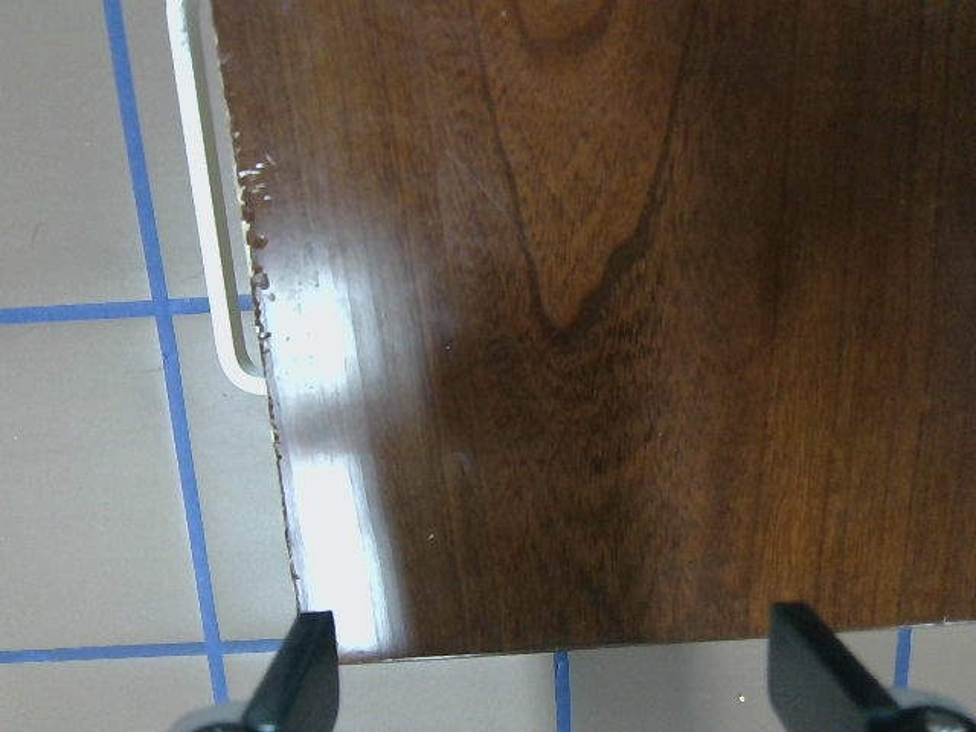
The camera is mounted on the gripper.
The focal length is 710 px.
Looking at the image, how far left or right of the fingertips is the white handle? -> 4.6 inches left
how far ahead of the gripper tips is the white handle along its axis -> 5.3 inches
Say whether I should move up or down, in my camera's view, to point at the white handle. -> up
